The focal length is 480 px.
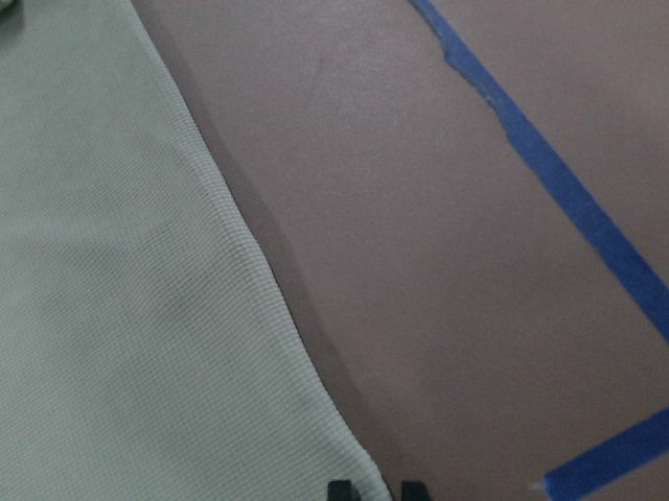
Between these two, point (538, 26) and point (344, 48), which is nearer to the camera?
point (538, 26)

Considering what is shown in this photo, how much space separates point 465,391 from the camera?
15.7 centimetres

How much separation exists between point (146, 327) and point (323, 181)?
3.61 inches

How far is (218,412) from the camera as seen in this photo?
175mm

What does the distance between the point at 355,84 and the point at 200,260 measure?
0.094m

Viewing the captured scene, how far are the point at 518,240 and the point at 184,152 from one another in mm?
139

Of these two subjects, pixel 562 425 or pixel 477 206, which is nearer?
pixel 562 425

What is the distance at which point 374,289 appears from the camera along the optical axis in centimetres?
17.3

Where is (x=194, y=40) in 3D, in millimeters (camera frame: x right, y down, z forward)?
(-65, -96, 222)

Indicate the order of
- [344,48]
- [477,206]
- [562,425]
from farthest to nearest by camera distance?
1. [344,48]
2. [477,206]
3. [562,425]

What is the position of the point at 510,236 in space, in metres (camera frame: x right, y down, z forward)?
(0.059, -0.004, 0.163)

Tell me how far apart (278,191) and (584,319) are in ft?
0.387

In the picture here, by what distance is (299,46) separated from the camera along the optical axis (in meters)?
0.205

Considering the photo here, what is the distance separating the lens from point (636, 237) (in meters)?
0.152

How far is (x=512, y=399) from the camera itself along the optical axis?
152mm

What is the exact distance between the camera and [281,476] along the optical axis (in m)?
0.164

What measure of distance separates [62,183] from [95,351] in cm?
8.2

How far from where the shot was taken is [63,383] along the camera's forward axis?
20.0cm

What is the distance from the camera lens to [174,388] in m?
0.183

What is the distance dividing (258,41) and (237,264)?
3.95 inches

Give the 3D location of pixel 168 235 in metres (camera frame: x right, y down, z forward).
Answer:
(-0.069, -0.006, 0.200)

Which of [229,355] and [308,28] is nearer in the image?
[229,355]

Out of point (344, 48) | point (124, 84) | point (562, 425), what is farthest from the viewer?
point (124, 84)
